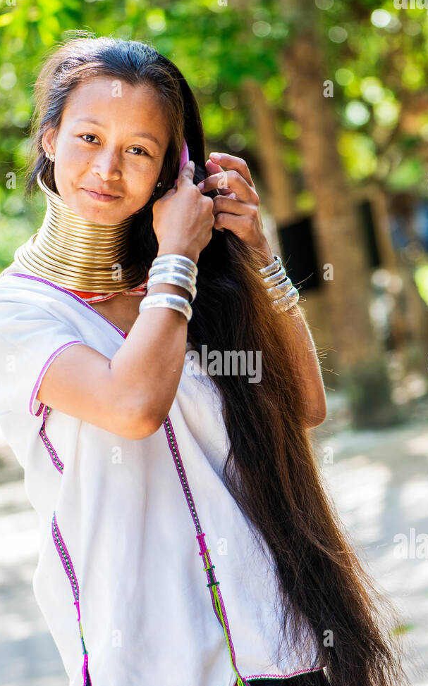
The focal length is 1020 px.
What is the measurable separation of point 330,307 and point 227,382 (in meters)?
7.97

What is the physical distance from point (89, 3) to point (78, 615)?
6.81m

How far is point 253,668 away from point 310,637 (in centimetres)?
12

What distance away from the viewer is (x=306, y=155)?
9.65m

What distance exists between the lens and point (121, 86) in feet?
5.96

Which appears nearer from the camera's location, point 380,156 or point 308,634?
point 308,634

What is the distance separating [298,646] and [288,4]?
8166 millimetres

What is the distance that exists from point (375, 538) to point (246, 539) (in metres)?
5.13

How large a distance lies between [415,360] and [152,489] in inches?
394

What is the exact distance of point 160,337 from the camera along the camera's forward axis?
5.42 feet

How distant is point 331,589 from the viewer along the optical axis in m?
1.87

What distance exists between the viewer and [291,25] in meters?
9.08

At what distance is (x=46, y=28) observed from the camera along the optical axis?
400 centimetres

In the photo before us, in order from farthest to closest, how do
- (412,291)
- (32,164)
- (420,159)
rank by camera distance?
(420,159)
(412,291)
(32,164)

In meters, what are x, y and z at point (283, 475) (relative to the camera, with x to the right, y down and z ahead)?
(0.13, 0.25, 1.89)

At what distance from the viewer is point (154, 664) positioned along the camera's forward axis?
5.58ft

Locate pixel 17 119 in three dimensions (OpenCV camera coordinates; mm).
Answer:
(-2202, -2511, 11685)

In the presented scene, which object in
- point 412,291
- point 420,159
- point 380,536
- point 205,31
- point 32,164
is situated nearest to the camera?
point 32,164

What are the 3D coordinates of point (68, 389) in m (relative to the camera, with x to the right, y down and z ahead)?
(-0.24, 0.08, 1.65)

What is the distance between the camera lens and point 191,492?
1.79 metres

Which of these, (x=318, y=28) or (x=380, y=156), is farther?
(x=380, y=156)

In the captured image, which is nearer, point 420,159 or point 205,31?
point 205,31

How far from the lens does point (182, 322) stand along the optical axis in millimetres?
1701
